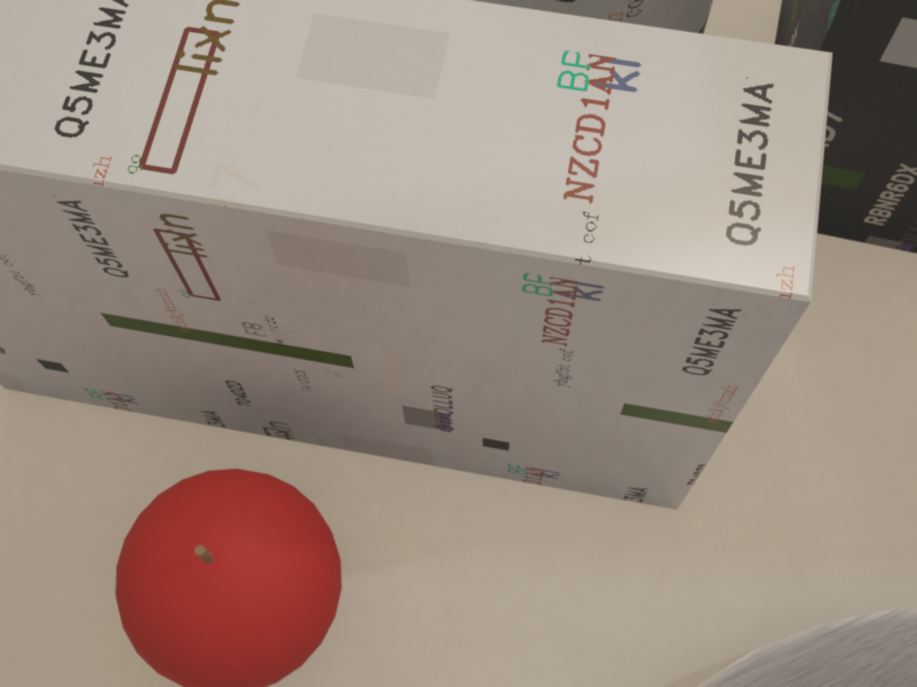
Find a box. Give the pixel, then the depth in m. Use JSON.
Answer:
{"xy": [408, 227], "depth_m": 0.218}

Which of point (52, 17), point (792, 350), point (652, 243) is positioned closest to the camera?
point (652, 243)

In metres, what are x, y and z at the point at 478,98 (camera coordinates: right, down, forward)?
(0.004, -0.048, 0.228)

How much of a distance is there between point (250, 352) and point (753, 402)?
0.162 m

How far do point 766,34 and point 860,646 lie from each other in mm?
216

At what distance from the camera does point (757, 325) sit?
0.738 feet

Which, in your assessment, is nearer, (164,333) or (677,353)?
(677,353)

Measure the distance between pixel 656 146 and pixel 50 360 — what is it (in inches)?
7.63

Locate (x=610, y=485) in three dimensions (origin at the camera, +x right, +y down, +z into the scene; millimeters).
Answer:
(44, 41, 343)

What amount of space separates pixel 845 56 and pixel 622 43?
10.0 centimetres

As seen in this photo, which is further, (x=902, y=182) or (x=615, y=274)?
(x=902, y=182)

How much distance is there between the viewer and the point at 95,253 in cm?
25.4

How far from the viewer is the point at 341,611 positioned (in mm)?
345

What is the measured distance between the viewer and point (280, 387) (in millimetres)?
317

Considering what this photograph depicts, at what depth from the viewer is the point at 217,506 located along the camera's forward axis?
0.303m

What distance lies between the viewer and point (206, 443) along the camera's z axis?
1.198 ft

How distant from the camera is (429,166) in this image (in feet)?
0.730

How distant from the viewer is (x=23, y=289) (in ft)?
0.932
